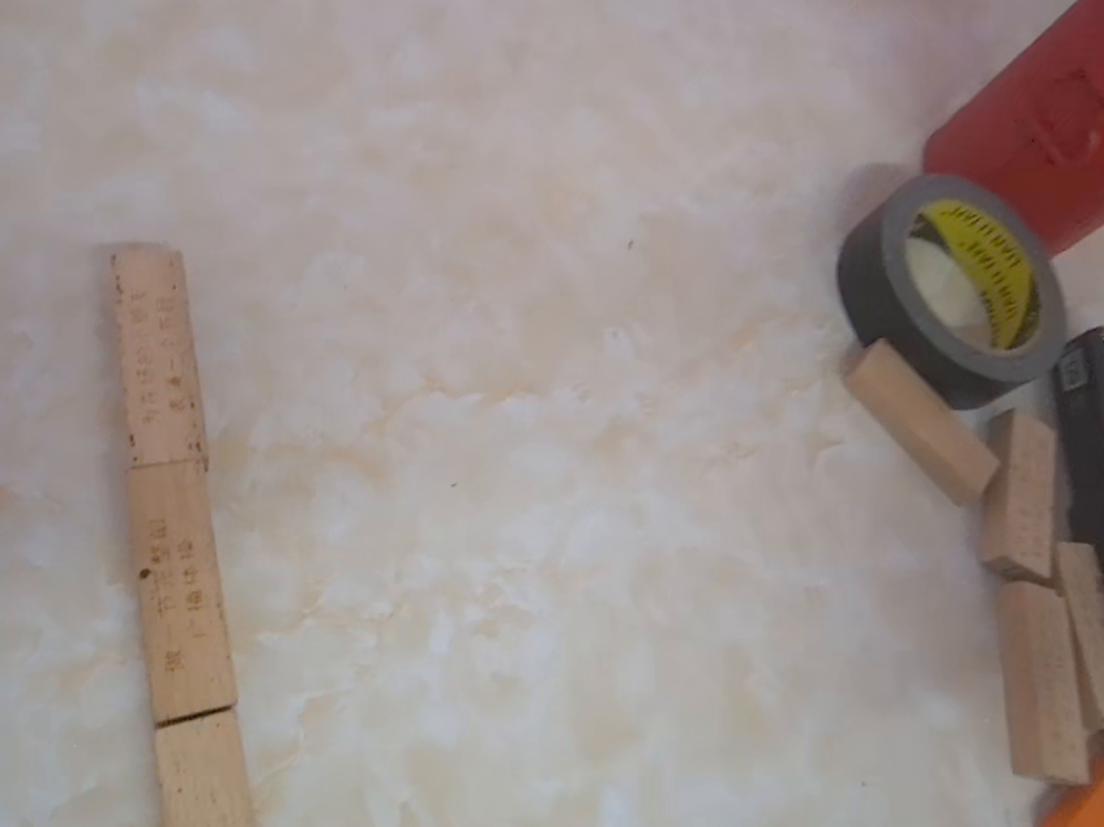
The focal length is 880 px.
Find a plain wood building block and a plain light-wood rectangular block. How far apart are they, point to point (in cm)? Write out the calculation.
Plain wood building block: pixel (1038, 663), depth ≈ 35.5 cm
Plain light-wood rectangular block: pixel (167, 488), depth ≈ 27.8 cm
Difference across the image ≈ 33.2 cm
Depth difference = 35.5 - 27.8 = 7.7 cm
Distance = √(difference across the image² + depth difference²) = √(33.2² + 7.7²) = 34.1 cm
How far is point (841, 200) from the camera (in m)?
0.439
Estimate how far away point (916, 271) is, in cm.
43.3
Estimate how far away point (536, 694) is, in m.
0.304
